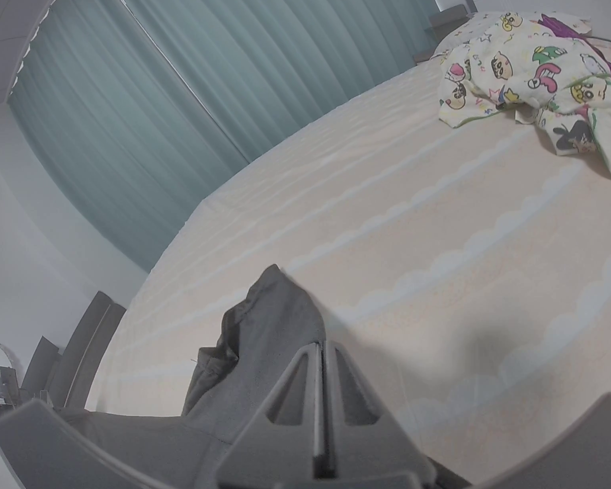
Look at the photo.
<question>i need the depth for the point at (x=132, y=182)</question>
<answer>It's about 132.9 centimetres away.</answer>
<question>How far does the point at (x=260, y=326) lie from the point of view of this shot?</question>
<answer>16.2 centimetres, roughly.</answer>
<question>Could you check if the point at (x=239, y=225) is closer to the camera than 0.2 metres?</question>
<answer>No.</answer>
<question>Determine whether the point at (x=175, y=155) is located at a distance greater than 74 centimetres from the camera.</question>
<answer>Yes.</answer>
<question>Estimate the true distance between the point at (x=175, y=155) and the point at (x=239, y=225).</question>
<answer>Around 130.8 centimetres, point to point.</answer>
